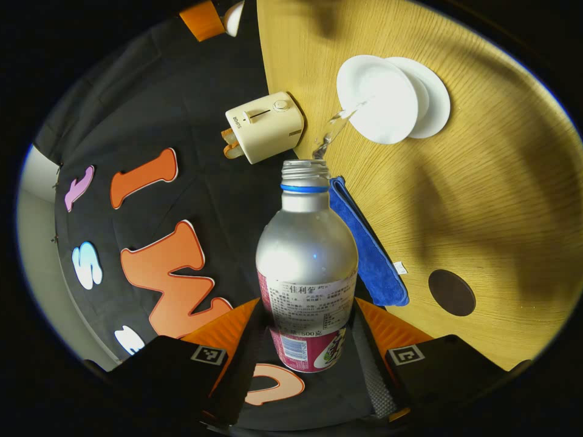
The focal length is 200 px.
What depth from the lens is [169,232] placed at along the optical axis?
41.6 centimetres

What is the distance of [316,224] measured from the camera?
0.094 metres

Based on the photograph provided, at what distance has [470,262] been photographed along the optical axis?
12.0 cm

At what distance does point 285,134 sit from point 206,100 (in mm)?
356

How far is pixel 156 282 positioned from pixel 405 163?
584 millimetres

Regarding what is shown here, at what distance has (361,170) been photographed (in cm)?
27.5

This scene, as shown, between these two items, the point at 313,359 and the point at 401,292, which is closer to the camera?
the point at 313,359

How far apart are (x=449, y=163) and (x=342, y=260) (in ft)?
0.422

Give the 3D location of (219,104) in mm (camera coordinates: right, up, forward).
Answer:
(-231, 401, 475)

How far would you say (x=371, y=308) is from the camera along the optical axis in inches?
4.37

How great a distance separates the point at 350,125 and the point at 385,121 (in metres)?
0.159

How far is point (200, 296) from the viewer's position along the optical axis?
15.74 inches

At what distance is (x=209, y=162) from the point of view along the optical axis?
1.471 feet

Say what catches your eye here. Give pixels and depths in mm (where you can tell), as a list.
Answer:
- dark round coaster [451,292]: 157 mm
- white saucer [432,103]: 79 mm
- water bottle [307,254]

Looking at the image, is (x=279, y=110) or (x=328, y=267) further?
(x=279, y=110)

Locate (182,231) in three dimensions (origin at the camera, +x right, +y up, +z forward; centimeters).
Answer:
(-26.5, -3.4, 41.8)

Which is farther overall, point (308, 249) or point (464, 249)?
point (464, 249)

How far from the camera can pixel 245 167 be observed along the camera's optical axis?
462 millimetres
